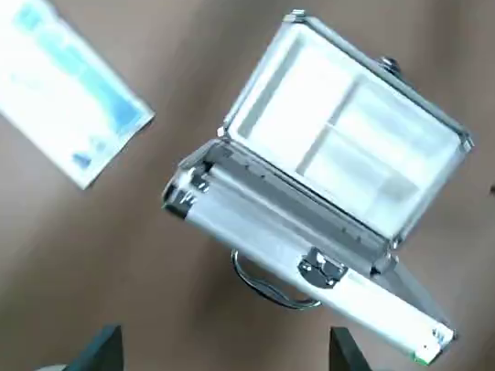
Prompt: how far is the case away from the gripper tips
Response: 32.3 centimeters

